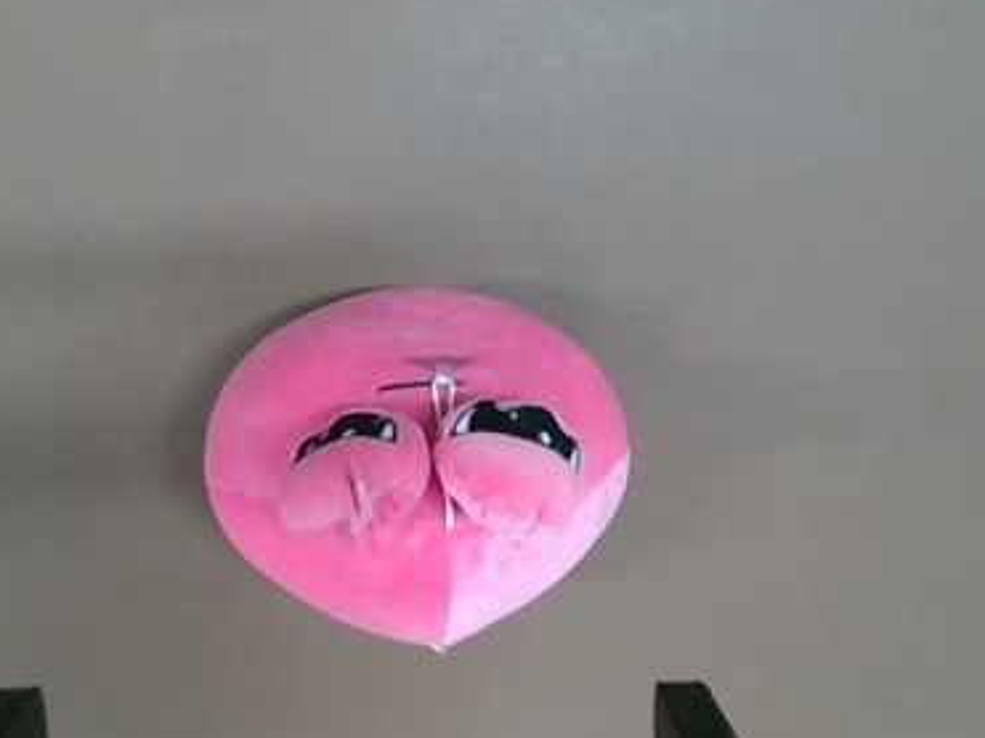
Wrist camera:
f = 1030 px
fingertip-to-scowling toy located at (420, 465) distance: 0.200 metres
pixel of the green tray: Green tray not found
